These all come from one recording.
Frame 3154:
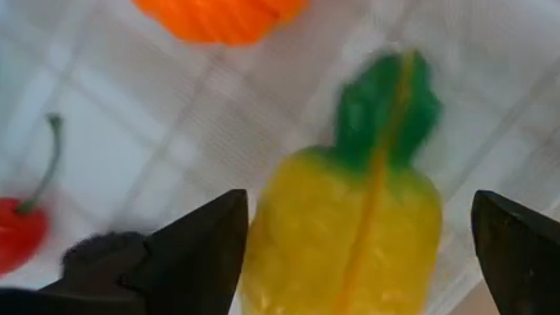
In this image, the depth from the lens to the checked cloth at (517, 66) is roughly 11 cm.
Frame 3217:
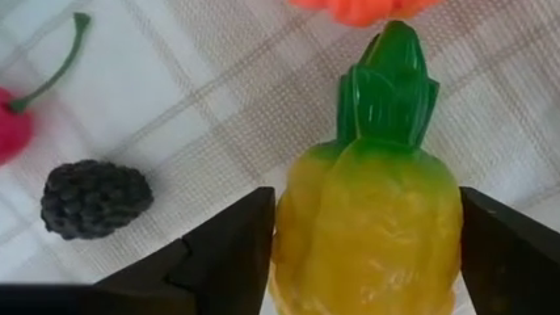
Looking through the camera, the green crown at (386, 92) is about 9 cm away.
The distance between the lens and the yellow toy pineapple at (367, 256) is 8 cm.
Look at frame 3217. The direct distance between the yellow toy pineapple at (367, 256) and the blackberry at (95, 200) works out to 8 cm.
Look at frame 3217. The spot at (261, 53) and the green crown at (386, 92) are 4 cm apart.
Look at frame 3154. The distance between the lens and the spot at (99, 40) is 14 cm.
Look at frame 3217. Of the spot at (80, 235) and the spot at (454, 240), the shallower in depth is the spot at (454, 240).
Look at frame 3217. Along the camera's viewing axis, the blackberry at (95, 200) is 12 cm out.
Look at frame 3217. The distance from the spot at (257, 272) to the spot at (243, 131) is 4 cm.
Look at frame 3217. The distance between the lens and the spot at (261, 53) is 12 cm.
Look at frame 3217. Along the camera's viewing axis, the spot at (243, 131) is 12 cm out.
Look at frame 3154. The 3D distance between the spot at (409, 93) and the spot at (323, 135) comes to 3 cm.
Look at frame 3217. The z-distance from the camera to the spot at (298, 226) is 9 cm.
